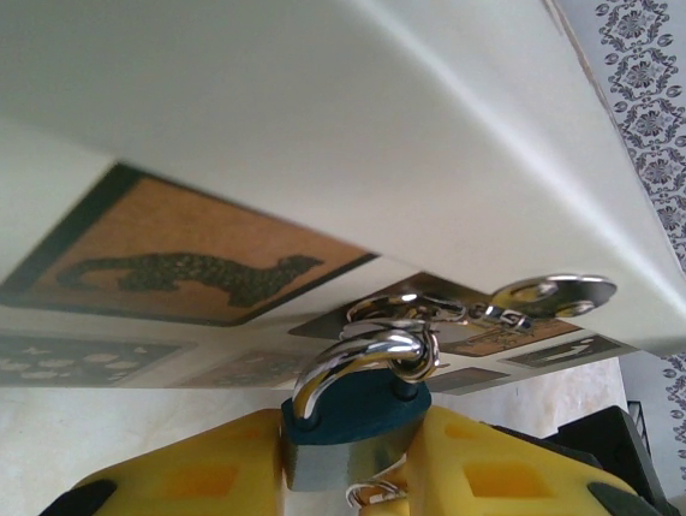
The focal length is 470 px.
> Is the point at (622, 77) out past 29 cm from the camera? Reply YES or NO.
YES
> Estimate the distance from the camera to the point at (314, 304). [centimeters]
8
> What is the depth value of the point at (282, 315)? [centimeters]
8
